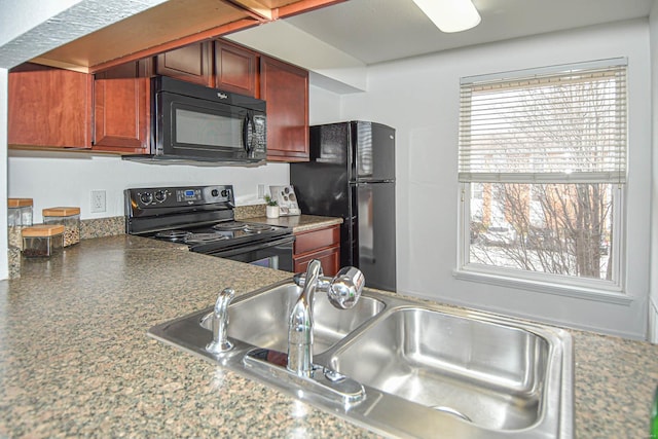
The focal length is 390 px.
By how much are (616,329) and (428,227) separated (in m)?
1.55

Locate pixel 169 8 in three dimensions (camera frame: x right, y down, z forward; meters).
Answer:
(-0.35, -0.47, 0.87)

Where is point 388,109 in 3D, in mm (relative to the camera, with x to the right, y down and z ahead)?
(558, -1037, 3715)

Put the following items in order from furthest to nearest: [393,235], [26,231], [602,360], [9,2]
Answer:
[393,235] > [26,231] > [9,2] > [602,360]

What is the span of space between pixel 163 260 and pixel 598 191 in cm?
295

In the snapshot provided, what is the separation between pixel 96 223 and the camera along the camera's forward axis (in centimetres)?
211

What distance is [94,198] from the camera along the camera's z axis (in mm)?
2141

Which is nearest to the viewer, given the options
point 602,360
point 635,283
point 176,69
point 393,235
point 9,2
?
point 602,360

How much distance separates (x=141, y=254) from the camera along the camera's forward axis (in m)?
1.67

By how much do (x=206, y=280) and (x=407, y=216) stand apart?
2687mm

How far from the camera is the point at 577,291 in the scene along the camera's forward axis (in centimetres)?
293

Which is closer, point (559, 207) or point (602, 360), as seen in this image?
point (602, 360)

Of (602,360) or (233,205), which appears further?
(233,205)

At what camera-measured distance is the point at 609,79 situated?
280cm

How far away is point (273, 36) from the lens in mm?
2697

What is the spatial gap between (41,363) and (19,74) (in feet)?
4.33

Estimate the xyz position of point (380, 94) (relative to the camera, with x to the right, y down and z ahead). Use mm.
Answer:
(494, -1193, 3746)

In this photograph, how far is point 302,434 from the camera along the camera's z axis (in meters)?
0.51

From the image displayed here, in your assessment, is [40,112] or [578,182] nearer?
[40,112]

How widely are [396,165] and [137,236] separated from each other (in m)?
2.34

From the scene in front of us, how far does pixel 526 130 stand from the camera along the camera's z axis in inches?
121

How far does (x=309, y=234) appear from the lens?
2775 mm

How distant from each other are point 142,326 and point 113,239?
1.44 meters
